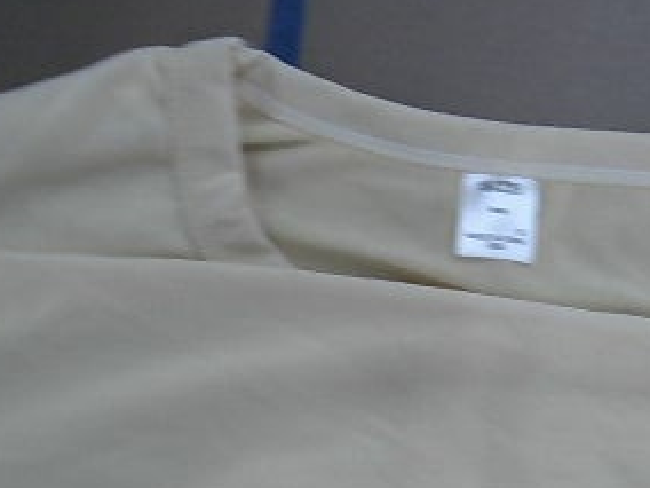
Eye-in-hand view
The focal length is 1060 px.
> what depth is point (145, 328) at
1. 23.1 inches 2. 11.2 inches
2
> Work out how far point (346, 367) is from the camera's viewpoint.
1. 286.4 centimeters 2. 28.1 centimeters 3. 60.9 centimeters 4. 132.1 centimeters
2
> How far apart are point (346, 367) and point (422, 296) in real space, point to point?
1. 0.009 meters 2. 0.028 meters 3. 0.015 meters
2
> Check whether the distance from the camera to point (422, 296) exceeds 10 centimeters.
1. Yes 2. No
1
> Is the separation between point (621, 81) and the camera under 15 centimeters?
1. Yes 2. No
2
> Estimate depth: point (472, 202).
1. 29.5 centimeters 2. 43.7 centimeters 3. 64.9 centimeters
1
